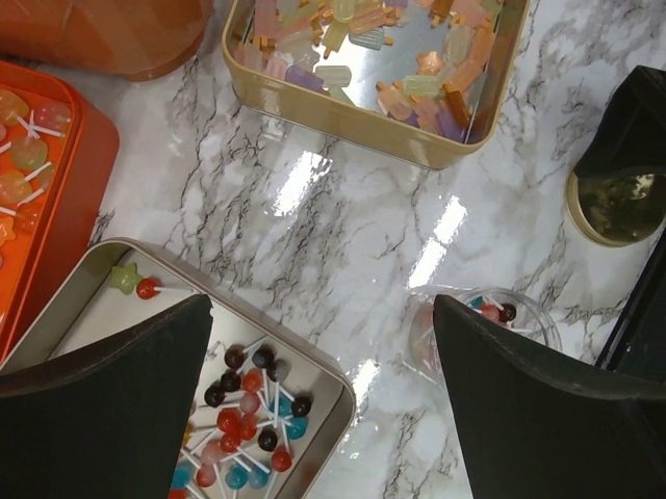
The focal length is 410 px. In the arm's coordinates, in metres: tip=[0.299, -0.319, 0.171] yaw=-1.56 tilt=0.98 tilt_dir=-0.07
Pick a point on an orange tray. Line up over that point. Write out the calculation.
Orange tray: at (73, 198)
Spot straight below the gripper: (302, 300)
Error right in the picture ≈ -0.142 m
Error up in the picture ≈ 0.064 m
Picture right, in the arm's axes = (cos(yaw), sin(yaw)) = (cos(-1.56), sin(-1.56)) = (0.011, -1.000)
Picture up, in the arm's axes = (-sin(yaw), cos(yaw)) = (1.000, 0.011)
Move = error right * picture right + error up * picture up = -0.142 * (0.011, -1.000) + 0.064 * (1.000, 0.011) = (0.062, 0.143) m
Goal = tip + move = (0.299, -0.319) + (0.062, 0.143) = (0.361, -0.176) m
Length of the move = sqrt(0.062^2 + 0.143^2) = 0.156 m
Already lined up (within 0.02 m)? 0.156 >= 0.02, so no
